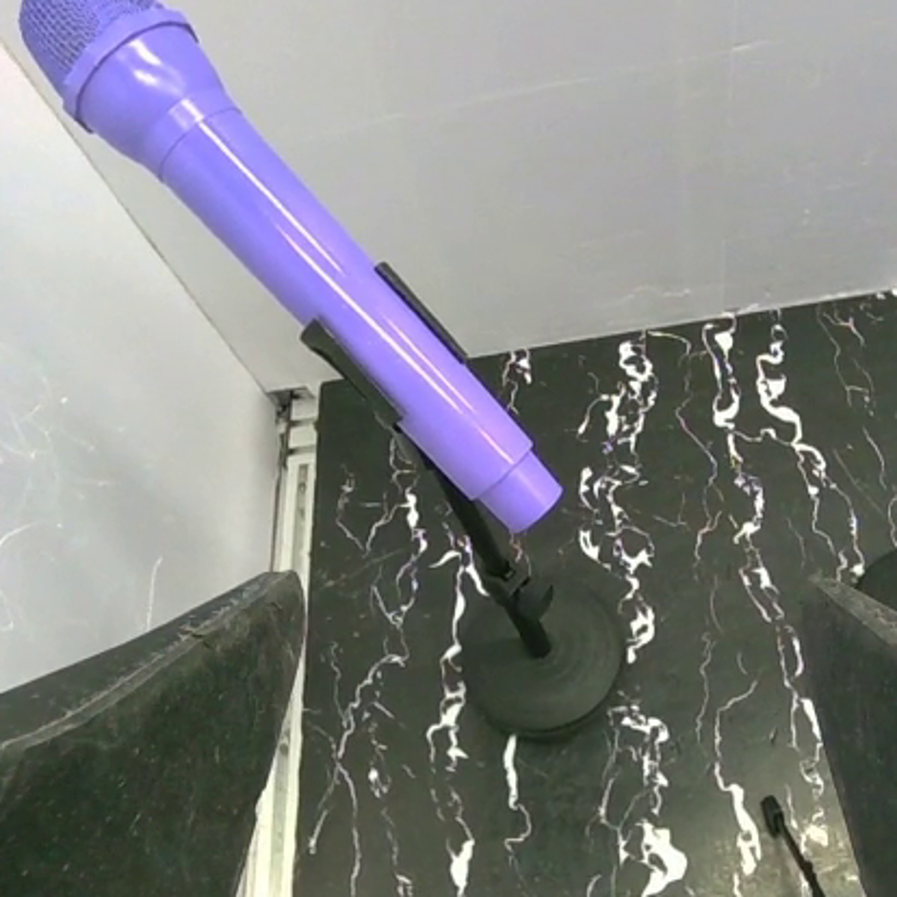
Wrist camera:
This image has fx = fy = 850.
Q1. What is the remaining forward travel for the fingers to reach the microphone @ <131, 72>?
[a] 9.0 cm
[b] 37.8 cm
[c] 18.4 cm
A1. [c] 18.4 cm

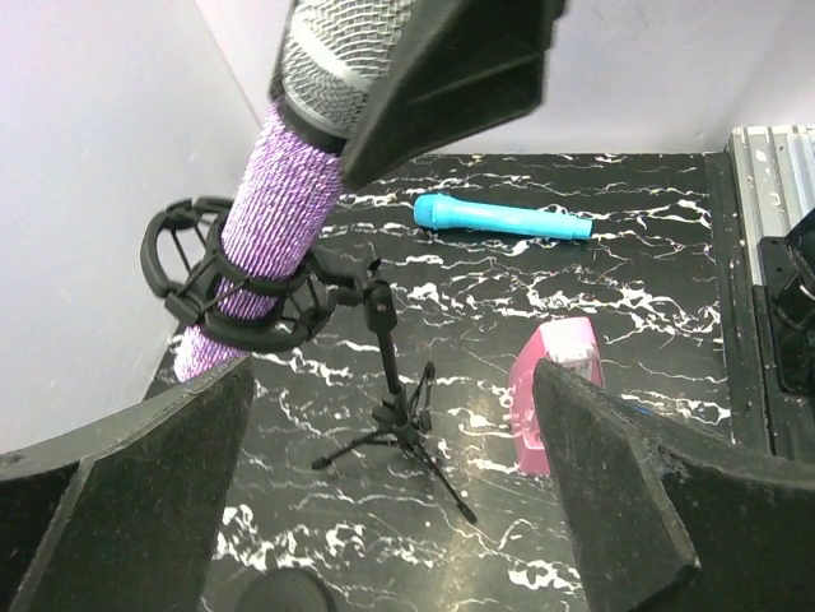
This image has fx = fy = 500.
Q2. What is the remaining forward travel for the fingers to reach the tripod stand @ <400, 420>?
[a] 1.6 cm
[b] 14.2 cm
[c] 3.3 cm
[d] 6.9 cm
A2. [b] 14.2 cm

